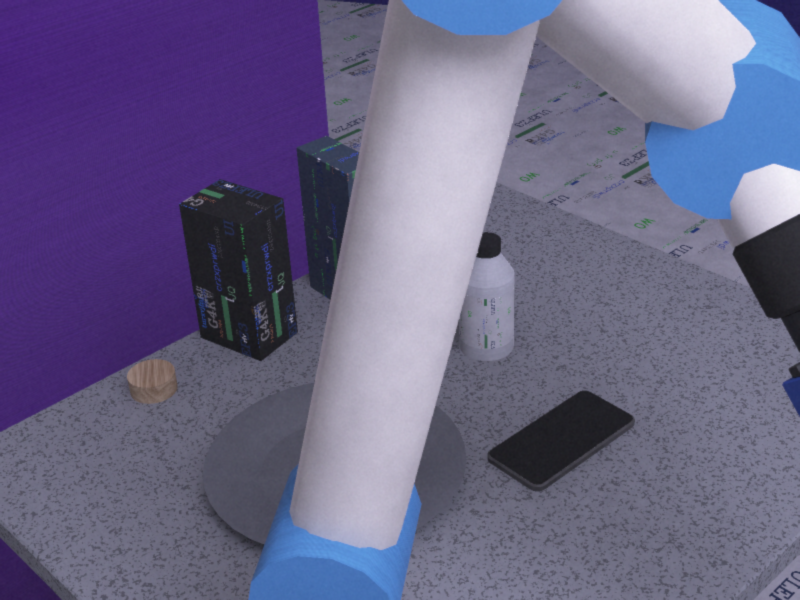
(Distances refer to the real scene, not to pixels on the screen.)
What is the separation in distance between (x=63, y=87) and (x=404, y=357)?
1.002 metres

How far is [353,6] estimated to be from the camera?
4241 millimetres

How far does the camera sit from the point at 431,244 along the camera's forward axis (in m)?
0.582

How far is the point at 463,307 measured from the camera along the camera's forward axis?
1232mm

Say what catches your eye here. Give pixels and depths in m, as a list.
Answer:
- cylinder (152, 381): 1.214 m
- bottle (488, 304): 1.214 m

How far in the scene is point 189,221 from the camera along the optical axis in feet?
4.015

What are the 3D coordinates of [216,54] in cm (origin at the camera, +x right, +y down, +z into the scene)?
(-24.7, -33.0, 163.0)

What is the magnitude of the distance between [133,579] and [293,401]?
25.0cm

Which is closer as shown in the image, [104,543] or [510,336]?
[104,543]

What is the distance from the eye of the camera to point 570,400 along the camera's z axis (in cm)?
117.8

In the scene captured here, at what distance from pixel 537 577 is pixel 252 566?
239 millimetres

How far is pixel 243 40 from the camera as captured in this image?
1653mm

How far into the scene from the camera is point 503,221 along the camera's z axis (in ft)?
4.903

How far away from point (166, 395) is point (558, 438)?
0.395m

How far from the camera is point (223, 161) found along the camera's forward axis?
1.708m

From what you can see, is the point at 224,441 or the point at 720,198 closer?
the point at 720,198

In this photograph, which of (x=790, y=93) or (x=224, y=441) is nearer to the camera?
(x=790, y=93)

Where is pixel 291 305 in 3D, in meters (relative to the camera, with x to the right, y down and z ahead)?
(-0.115, 0.006, 1.286)
